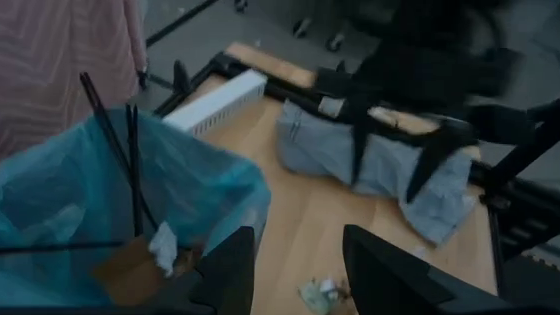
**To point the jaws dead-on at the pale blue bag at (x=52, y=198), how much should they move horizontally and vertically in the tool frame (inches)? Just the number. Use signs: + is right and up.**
(-8.3, -2.2)

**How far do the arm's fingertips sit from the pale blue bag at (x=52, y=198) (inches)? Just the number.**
10.9

